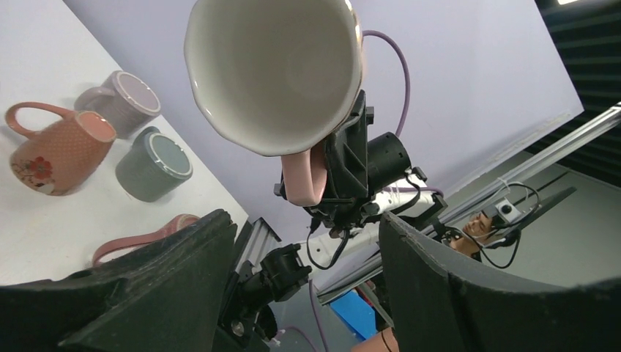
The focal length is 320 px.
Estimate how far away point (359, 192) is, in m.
0.26
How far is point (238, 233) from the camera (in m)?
0.77
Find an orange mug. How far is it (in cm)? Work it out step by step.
Position in the image: (61, 154)
Edges: (49, 193), (63, 108)
Apparent size = √((63 - 49)² + (193 - 108)²) = 86 px
Real size ≈ 11.1 cm
Depth = focal length · real size / apparent size = 320 · 11.1 / 86 = 41.3 cm
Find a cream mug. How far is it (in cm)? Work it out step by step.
Position in the image: (274, 61)
Edges: (196, 103), (353, 103)
Apparent size = 353 - 196 = 157 px
Real size ≈ 6.9 cm
Depth = focal length · real size / apparent size = 320 · 6.9 / 157 = 14.1 cm
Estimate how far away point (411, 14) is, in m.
0.80
